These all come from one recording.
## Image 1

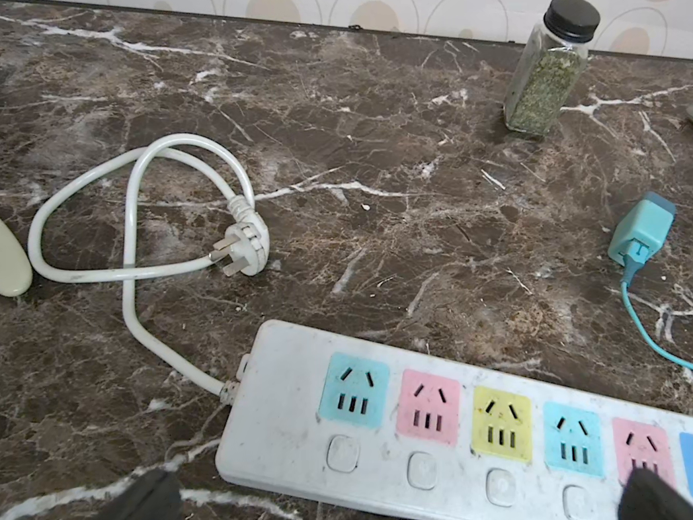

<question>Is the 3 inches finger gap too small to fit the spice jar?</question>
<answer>nope</answer>
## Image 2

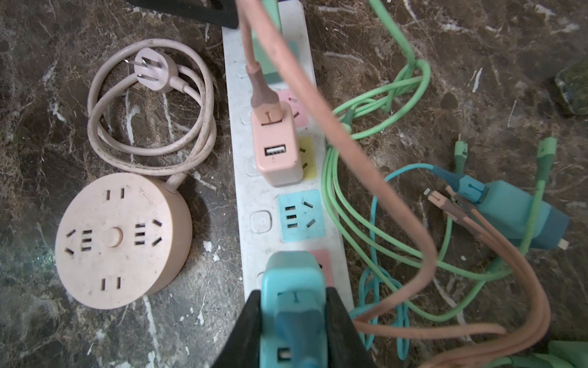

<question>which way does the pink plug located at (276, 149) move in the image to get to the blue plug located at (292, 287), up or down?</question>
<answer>down</answer>
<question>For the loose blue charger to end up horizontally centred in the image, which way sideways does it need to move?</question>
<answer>left</answer>
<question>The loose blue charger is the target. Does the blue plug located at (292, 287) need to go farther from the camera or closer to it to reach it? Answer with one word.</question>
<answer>farther</answer>
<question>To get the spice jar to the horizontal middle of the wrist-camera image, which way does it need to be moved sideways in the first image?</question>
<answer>left</answer>
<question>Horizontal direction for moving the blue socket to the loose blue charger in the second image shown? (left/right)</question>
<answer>right</answer>
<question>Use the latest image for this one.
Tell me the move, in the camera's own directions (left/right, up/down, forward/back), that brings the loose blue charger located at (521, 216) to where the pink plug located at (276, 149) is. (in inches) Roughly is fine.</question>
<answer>left 6 inches; up 2 inches; back 1 inch</answer>
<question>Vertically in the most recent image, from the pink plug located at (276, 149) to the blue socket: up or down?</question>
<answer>down</answer>
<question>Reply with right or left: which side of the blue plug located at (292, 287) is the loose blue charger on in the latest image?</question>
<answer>right</answer>
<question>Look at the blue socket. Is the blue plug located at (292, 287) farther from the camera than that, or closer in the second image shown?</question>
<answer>closer</answer>
